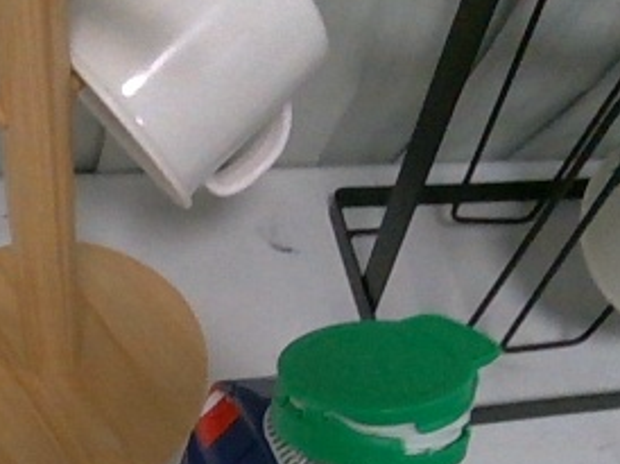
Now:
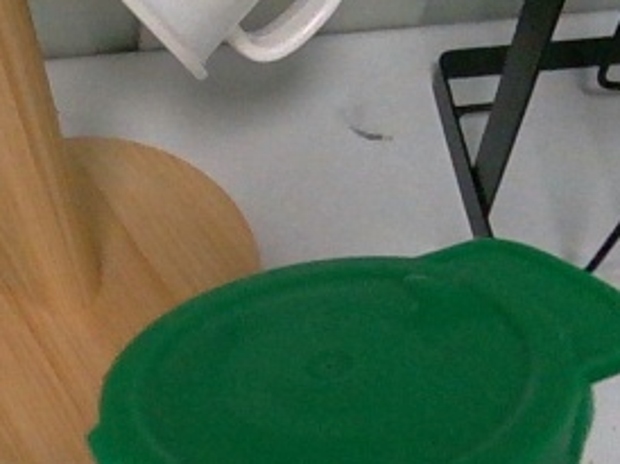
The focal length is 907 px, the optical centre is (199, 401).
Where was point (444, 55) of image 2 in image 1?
[339, 190]
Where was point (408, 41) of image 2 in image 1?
[310, 178]
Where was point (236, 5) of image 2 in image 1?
[218, 157]
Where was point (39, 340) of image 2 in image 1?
[32, 399]
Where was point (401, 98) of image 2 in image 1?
[306, 221]
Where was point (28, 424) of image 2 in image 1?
out of view
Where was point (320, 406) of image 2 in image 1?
moved
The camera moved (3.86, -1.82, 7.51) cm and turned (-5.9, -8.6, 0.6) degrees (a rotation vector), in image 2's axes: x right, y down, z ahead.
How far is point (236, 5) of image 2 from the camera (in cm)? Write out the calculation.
Match in image 1: (218, 157)
Lens distortion: small
Without the rotation = (218, 157) rotated by (5.9, 8.6, -0.6) degrees = (356, 48)
Parallax in x = 356 - 236 = 120 px
Pixels from centre = 356 - 199 = 157 px
Depth = (focal length · move right - pixels from centre · move ahead) / parallax = (907 · 3.86 - 157 · 7.51) / 120 = (3501.02 - 1179.07) / 120 = 2321.95 / 120 = 19.3 cm
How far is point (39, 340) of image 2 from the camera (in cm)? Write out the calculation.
Match in image 1: (32, 399)
Lens distortion: small
Without the rotation = (32, 399) rotated by (5.9, 8.6, -0.6) degrees = (169, 307)
Parallax in x = 169 - 39 = 130 px
Pixels from centre = 169 - 199 = -30 px
Depth = (focal length · move right - pixels from centre · move ahead) / parallax = (907 · 3.86 - (-30) · 7.51) / 130 = (3501.02 - (-225.3)) / 130 = 3726.32 / 130 = 28.7 cm
